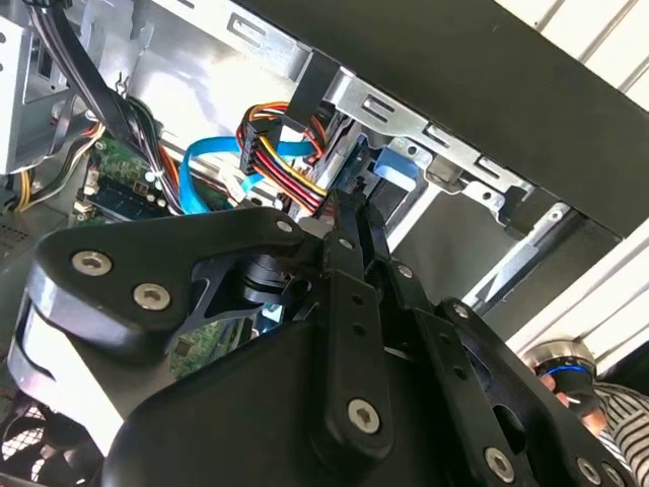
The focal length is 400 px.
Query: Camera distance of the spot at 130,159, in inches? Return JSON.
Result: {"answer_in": 12.3}
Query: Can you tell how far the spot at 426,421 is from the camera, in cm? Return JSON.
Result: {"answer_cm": 8.0}
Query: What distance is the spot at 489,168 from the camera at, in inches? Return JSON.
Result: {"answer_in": 5.5}
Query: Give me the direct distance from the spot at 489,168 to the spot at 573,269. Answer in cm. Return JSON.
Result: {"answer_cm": 5.4}
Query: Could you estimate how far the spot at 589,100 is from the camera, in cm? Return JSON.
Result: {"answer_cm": 12.3}
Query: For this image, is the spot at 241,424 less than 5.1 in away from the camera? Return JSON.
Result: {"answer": true}
